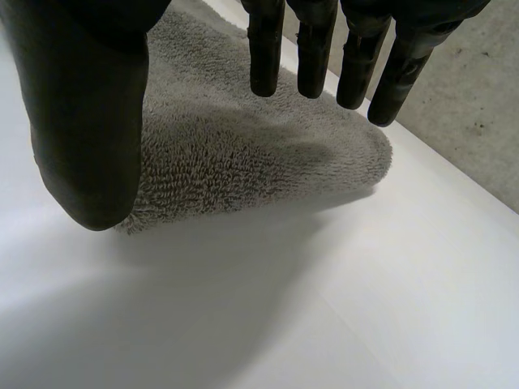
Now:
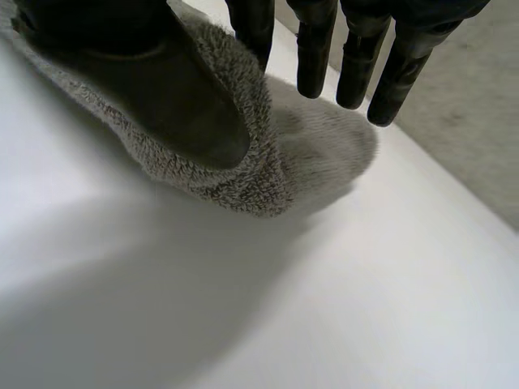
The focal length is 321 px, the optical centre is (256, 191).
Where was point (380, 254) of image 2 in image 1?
[420, 277]
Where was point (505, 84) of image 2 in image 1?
out of view
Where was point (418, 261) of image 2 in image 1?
[459, 282]
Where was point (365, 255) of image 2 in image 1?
[404, 279]
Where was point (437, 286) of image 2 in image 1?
[484, 309]
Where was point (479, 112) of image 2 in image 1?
[505, 119]
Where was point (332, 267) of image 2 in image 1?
[372, 294]
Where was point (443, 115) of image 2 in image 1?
[467, 124]
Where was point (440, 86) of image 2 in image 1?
[461, 95]
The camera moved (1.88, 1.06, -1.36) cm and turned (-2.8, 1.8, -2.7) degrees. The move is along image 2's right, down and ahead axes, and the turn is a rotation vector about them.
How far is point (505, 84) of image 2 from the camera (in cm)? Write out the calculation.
Same point in image 1: out of view, so can't triangulate
Depth ≈ 52.2 cm
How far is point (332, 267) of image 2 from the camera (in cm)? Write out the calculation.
Same point in image 1: (372, 294)
Lens distortion: small
With the camera's turn undone = (372, 294) rotated by (2.8, -1.8, 2.7) degrees = (355, 281)
Parallax in x = 355 - 332 = 23 px
Pixels from centre = 355 - 256 = 99 px
Depth = (focal length · move right - pixels from centre · move ahead) / parallax = (321 · 1.88 - 99 · (-1.36)) / 23 = (603.48 - (-134.64)) / 23 = 738.12 / 23 = 32.1 cm
